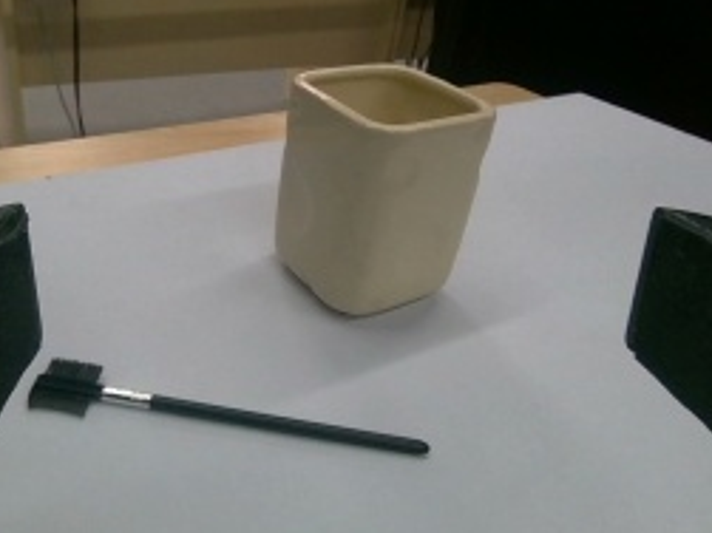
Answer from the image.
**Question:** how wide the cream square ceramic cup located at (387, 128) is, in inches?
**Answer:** 3.8 inches

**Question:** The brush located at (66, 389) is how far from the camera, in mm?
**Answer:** 258 millimetres

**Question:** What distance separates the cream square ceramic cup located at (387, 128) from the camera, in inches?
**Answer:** 10.3 inches

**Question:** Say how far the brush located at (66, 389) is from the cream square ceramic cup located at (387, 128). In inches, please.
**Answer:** 6.8 inches

